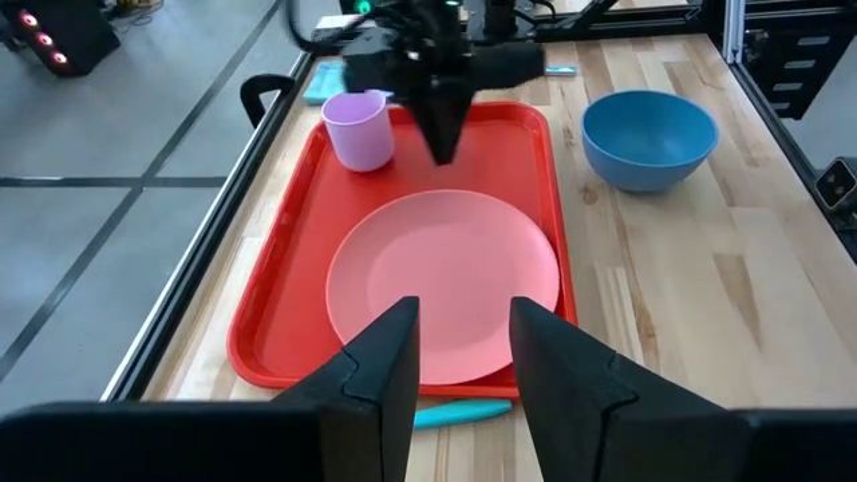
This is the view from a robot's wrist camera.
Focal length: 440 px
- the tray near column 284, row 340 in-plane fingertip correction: left by 6.5 inches, down by 7.7 inches
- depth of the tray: 18.0 inches
